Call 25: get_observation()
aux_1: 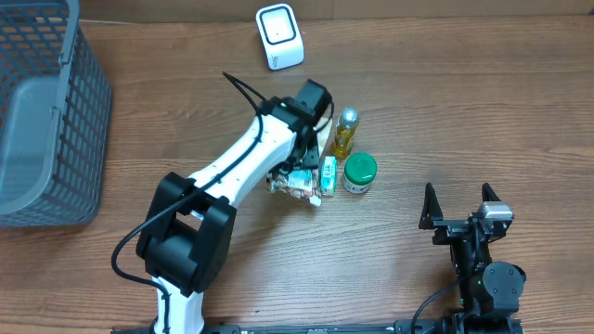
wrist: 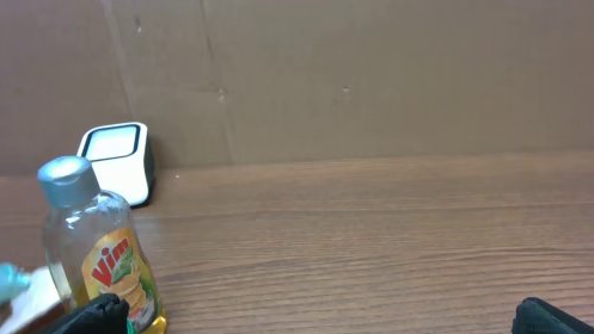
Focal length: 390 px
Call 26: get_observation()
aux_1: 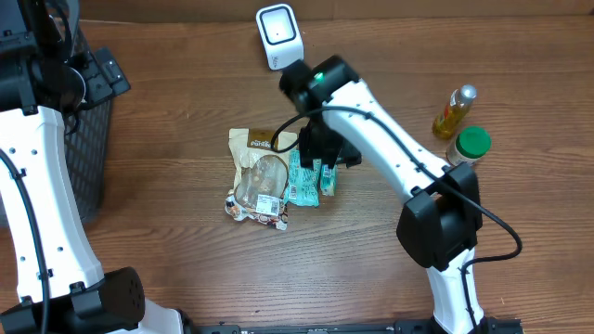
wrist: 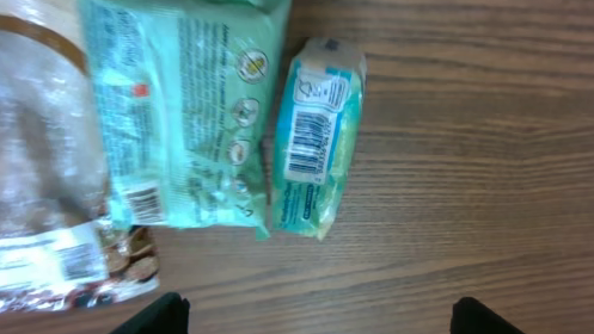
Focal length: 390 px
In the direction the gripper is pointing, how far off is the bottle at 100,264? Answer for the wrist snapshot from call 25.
Approximately 5.6 inches.
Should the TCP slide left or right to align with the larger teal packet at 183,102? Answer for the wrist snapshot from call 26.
Left, no doubt.
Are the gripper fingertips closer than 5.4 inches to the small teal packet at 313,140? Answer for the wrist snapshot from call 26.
Yep
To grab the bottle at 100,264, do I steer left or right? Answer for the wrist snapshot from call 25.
Hmm, left.
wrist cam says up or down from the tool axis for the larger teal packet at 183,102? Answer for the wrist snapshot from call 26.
Up, as the camera sees it.
